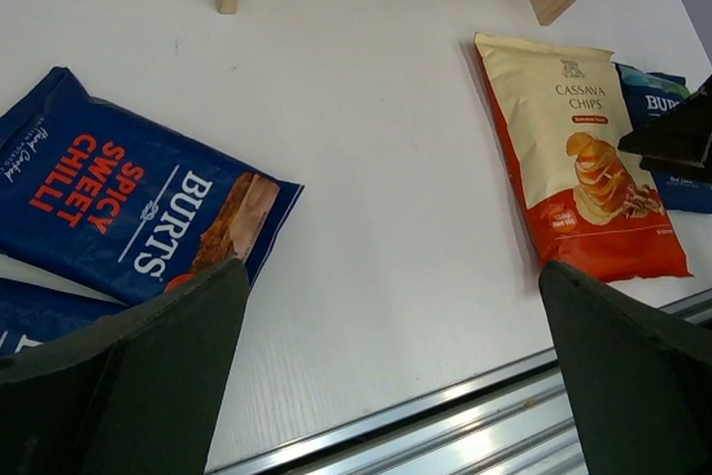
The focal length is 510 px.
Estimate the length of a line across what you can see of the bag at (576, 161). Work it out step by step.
Real size ≈ 26.5 cm
Opposite edges: (532, 43), (619, 277)
Size in the image = √((619 - 532)² + (277 - 43)²) = 250 px
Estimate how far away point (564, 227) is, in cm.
46.8
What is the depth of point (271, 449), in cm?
34.3
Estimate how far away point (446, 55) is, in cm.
53.7
